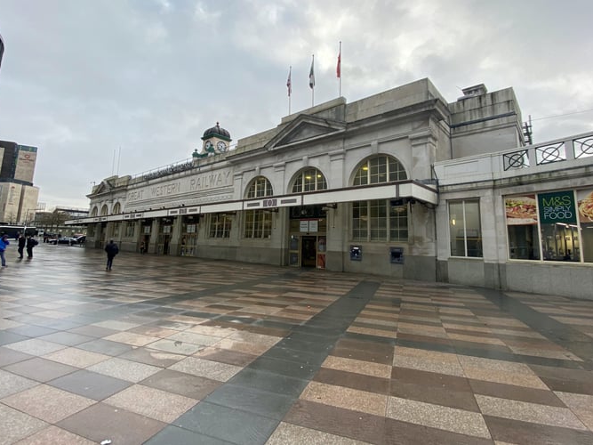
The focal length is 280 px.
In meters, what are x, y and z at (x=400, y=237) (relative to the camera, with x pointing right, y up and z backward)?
(5.97, -0.82, -15.77)

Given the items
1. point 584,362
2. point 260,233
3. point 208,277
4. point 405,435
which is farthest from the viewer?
point 260,233

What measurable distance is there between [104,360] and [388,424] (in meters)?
4.02

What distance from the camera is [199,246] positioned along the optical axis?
28.1 m

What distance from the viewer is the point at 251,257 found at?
23256mm

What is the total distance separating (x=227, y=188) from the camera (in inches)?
1059

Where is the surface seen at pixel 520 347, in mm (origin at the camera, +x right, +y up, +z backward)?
(4144, -2302, -5014)

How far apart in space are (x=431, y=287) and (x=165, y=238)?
30.1 meters

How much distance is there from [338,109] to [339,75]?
2.82 m

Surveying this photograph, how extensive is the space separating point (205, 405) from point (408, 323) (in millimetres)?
4962

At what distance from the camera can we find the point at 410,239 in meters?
15.1

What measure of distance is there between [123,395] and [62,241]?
68001 mm

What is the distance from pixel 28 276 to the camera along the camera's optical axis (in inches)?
503

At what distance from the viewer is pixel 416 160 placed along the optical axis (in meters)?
15.5

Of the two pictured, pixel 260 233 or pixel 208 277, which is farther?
pixel 260 233

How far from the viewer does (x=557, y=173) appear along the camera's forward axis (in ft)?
35.2

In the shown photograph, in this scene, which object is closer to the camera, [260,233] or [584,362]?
[584,362]

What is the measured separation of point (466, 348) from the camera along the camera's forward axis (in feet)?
16.2

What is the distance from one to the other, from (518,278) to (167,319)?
1339 centimetres

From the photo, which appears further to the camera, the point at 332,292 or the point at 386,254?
the point at 386,254

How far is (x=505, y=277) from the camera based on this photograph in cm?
1192

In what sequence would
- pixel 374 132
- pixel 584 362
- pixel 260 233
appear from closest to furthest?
1. pixel 584 362
2. pixel 374 132
3. pixel 260 233

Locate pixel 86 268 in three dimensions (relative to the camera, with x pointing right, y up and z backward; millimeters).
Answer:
(-12242, -2667, -16878)
